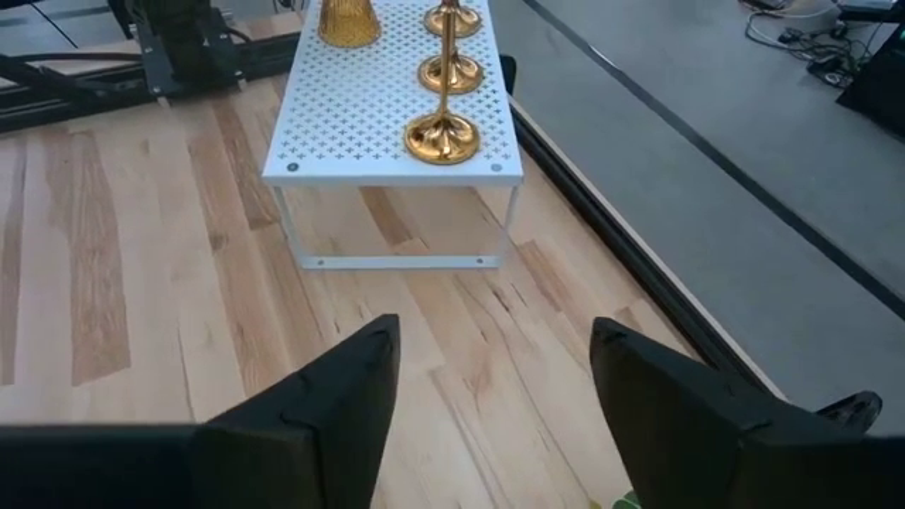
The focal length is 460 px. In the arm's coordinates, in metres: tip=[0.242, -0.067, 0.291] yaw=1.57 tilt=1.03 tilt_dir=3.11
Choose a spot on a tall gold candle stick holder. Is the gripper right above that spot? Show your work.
Tall gold candle stick holder: at (441, 135)
Spot straight below the gripper: below the picture
Offset right in the picture ≈ -0.013 m
Offset up in the picture ≈ 0.276 m
Picture right, in the arm's axes = (cos(yaw), sin(yaw)) = (cos(1.57), sin(1.57)) = (0.001, 1.000)
Picture up, in the arm's axes = (-sin(yaw), cos(yaw)) = (-1.000, 0.001)
Move = offset right × picture right + offset up × picture up = -0.013 × (0.001, 1.000) + 0.276 × (-1.000, 0.001) = (-0.276, -0.013) m
New position = tip + move = (0.242, -0.067) + (-0.276, -0.013) = (-0.034, -0.080) m
Distance to move = √((-0.276)² + (-0.013)²) = 0.276 m
Lined up (within 0.02 m)? 0.276 ≥ 0.02, so no
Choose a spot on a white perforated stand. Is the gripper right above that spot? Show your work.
White perforated stand: at (357, 94)
Spot straight below the gripper: below the picture
Offset right in the picture ≈ -0.097 m
Offset up in the picture ≈ 0.350 m
Picture right, in the arm's axes = (cos(yaw), sin(yaw)) = (cos(1.57), sin(1.57)) = (0.001, 1.000)
Picture up, in the arm's axes = (-sin(yaw), cos(yaw)) = (-1.000, 0.001)
Move = offset right × picture right + offset up × picture up = -0.097 × (0.001, 1.000) + 0.350 × (-1.000, 0.001) = (-0.350, -0.097) m
New position = tip + move = (0.242, -0.067) + (-0.350, -0.097) = (-0.108, -0.164) m
Distance to move = √((-0.350)² + (-0.097)²) = 0.363 m
Lined up (within 0.02 m)? 0.363 ≥ 0.02, so no
